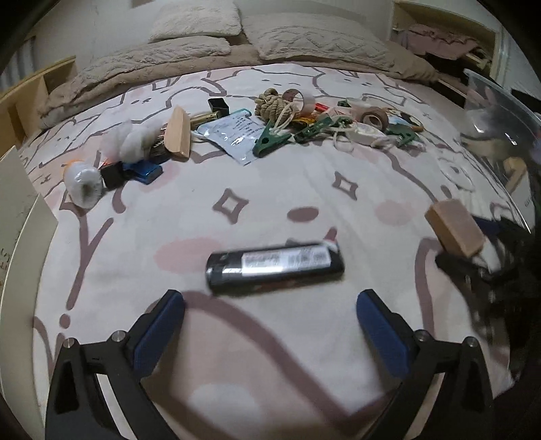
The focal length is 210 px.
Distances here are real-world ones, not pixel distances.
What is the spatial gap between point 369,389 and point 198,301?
0.108 metres

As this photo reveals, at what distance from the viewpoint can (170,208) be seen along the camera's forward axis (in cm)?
15.5

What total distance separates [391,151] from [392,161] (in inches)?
1.05

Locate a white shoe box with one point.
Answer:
(20, 220)

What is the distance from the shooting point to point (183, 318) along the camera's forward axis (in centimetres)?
10.3

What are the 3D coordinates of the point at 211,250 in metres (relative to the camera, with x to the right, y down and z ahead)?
(-0.036, 0.012, 0.131)

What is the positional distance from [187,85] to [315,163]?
0.433 metres

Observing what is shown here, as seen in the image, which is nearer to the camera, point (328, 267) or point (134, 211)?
point (328, 267)

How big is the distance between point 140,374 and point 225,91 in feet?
1.451

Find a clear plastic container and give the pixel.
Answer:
(500, 112)

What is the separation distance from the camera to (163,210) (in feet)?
0.505

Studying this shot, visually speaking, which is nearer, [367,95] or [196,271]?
[196,271]

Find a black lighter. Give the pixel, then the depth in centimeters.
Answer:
[276,267], 11.4 centimeters

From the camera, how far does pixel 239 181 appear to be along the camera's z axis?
0.172 metres

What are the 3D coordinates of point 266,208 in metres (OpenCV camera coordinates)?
(-0.001, -0.017, 0.152)

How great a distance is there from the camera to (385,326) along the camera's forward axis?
73mm

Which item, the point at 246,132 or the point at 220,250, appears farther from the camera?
the point at 246,132

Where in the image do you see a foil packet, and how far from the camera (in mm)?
[233, 135], 207 mm

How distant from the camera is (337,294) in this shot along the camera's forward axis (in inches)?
4.42

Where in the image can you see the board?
[453,232]

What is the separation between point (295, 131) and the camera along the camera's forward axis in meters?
0.225

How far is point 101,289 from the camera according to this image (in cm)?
10.8
